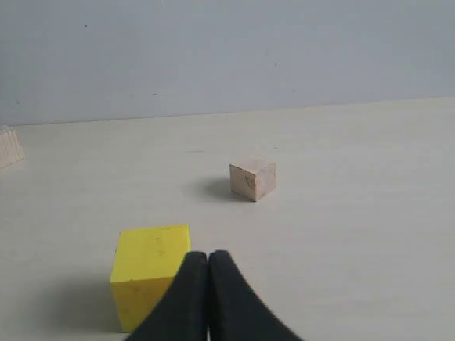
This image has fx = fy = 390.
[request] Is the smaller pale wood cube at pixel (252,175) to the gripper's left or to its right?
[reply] Right.
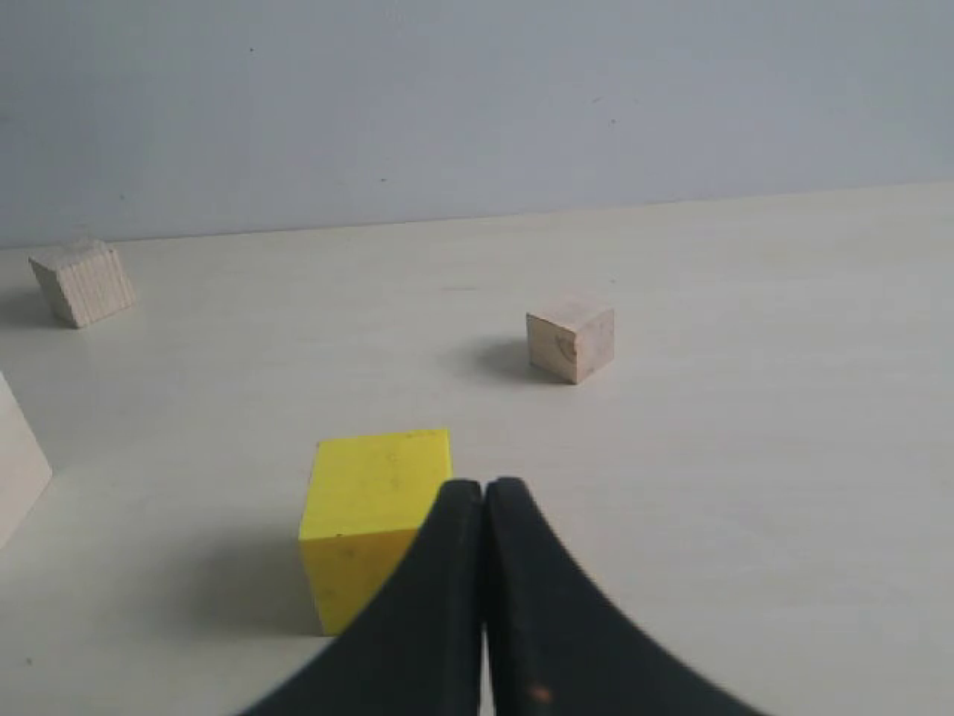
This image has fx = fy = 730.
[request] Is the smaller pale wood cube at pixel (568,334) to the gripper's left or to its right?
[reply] Right.
